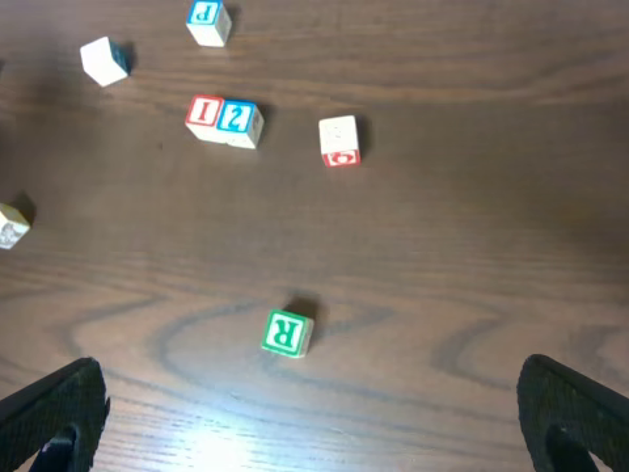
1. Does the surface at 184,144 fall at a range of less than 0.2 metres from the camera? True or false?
false
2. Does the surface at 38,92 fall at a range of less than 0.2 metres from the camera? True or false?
false
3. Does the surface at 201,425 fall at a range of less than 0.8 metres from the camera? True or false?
true
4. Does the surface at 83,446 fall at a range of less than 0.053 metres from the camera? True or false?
false
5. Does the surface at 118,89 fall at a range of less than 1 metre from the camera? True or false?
true
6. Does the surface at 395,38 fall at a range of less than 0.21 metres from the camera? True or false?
false
